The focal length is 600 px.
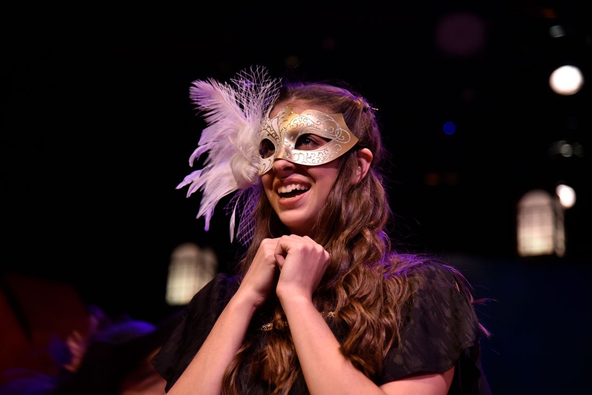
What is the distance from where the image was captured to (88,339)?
10.2 ft

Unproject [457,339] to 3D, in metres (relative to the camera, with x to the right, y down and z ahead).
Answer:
(0.37, 0.33, 1.37)

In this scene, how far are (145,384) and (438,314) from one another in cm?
188

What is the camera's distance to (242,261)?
1850 millimetres

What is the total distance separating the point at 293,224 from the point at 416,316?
46 cm

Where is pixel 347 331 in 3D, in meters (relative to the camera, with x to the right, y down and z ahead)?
(0.12, 0.32, 1.44)

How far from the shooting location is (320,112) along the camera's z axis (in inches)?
70.5

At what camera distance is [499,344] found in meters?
7.32

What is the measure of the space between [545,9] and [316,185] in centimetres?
312

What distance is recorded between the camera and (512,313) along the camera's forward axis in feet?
24.5

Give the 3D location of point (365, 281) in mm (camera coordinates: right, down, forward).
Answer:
(177, 212, 1514)

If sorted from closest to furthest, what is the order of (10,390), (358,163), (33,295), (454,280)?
(454,280) < (358,163) < (10,390) < (33,295)

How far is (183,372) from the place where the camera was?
1.50 meters

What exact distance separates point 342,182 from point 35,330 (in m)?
2.27

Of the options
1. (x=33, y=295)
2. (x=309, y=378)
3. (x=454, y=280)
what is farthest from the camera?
(x=33, y=295)

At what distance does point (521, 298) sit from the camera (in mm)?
7593

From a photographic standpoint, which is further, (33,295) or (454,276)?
(33,295)

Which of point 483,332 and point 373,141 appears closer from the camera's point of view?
point 483,332

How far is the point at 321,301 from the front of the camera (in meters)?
1.55

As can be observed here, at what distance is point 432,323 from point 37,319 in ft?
8.58

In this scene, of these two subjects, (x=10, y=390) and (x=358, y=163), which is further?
(x=10, y=390)

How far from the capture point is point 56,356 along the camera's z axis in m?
3.03

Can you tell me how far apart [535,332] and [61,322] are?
5.92 metres
